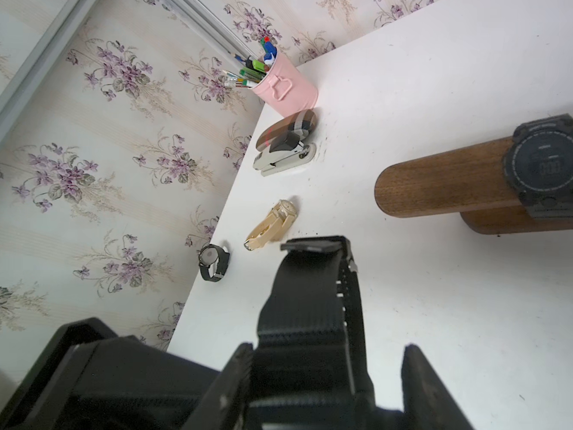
the pink cup, width
(in cm) Answer: Close to 10.7cm.
Could you tell me how far apart the mounted watch at (x=553, y=155) and the pink cup at (x=283, y=88) really are? (in cm) Answer: Roughly 46.5cm.
